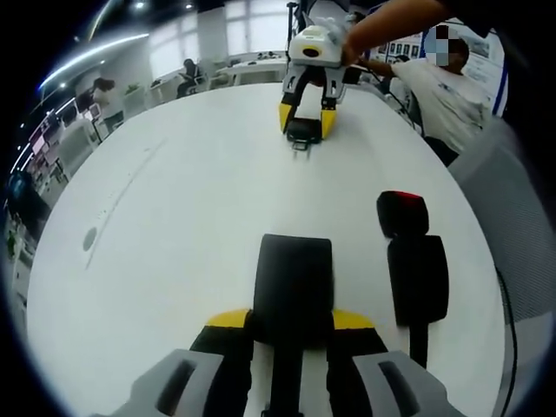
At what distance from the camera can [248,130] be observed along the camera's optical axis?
294 mm

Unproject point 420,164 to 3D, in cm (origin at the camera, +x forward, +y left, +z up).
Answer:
(24.4, -23.3, 10.3)

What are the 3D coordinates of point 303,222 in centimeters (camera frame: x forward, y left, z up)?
(17.3, -1.7, 0.1)

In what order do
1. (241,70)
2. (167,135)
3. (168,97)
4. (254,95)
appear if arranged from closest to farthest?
(167,135), (254,95), (241,70), (168,97)

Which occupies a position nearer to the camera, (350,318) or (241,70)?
(350,318)

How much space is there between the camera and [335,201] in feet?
0.623

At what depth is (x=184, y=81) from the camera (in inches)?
89.57

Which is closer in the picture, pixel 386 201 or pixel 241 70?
pixel 386 201

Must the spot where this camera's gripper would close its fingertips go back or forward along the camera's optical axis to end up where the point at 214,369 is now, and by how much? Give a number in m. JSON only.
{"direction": "back", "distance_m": 0.066}

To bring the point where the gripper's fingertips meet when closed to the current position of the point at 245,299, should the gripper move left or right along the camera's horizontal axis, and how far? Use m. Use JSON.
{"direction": "left", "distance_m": 0.035}

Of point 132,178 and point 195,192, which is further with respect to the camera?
point 132,178

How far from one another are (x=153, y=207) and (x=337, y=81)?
0.319 metres

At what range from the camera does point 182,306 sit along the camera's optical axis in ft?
0.409

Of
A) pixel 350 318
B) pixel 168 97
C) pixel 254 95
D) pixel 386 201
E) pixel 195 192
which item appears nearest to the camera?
pixel 350 318

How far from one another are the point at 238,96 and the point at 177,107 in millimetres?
250

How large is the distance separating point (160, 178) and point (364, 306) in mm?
302

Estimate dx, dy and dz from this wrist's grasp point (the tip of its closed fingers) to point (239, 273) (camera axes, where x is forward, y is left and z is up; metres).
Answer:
(0.029, 0.042, 0.018)

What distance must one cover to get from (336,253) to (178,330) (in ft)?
0.491

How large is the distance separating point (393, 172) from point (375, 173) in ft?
0.112

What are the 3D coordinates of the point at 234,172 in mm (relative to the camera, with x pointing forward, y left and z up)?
(221, 64, 66)

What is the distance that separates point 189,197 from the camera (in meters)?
0.197

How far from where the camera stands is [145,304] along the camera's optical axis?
121 mm

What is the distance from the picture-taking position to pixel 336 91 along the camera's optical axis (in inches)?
8.70

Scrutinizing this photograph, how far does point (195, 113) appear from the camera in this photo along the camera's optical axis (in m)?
0.398

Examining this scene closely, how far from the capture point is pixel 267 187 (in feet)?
0.667

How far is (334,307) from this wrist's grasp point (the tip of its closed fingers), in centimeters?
3.6

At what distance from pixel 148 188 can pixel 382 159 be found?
357mm
